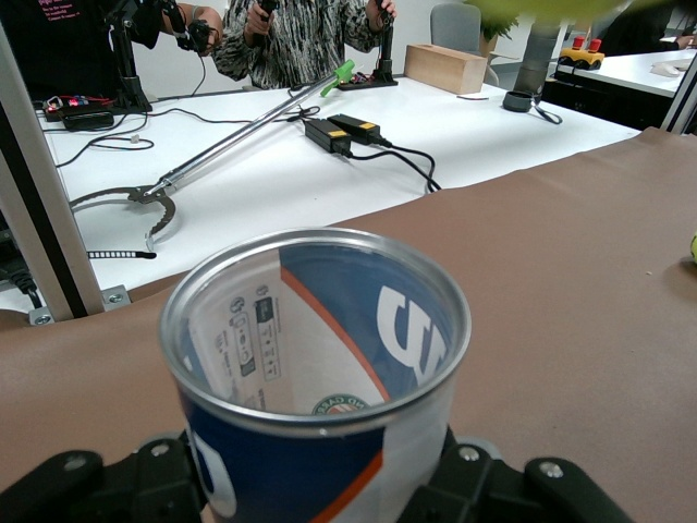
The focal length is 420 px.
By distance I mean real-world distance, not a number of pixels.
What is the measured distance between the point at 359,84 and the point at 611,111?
100.1 centimetres

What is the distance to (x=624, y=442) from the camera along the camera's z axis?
0.309 meters

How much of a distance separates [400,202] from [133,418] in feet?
1.444

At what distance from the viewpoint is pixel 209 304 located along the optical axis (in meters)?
0.131

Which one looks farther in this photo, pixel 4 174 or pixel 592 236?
pixel 592 236

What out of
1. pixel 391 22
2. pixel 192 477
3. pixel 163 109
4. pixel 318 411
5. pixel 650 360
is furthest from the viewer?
pixel 391 22

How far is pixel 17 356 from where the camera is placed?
32.5 centimetres

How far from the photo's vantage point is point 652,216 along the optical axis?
609 millimetres

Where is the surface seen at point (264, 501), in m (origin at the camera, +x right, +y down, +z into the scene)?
(-0.020, 0.055, 0.098)

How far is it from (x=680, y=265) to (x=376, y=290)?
0.532m

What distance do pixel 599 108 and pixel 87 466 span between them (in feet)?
6.100

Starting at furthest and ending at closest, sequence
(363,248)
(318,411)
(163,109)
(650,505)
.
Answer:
(163,109) → (650,505) → (318,411) → (363,248)

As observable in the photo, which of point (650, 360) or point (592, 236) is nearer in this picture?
point (650, 360)

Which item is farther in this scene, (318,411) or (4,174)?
(4,174)

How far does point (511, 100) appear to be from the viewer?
3.471 ft

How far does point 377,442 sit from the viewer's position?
0.300 ft

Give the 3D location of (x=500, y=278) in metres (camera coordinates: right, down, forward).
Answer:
(0.164, 0.013, 0.464)

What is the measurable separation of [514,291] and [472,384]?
0.475ft

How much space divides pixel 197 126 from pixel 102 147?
0.180 m

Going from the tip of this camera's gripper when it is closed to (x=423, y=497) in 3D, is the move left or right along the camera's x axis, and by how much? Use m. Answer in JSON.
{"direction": "right", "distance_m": 0.025}

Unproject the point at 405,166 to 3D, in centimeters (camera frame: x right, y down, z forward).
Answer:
(9.2, -17.2, 72.6)

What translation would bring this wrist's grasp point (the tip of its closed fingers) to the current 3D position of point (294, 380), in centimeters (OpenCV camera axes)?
(-1.2, -1.7, 0.3)

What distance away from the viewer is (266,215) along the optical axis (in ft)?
1.842

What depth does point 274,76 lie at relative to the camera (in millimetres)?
1362

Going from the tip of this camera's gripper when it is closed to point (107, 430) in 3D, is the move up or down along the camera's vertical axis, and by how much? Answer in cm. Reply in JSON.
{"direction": "down", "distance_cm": 5.0}

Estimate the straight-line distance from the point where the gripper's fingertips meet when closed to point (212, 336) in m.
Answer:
0.061

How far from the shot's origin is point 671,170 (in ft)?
2.501
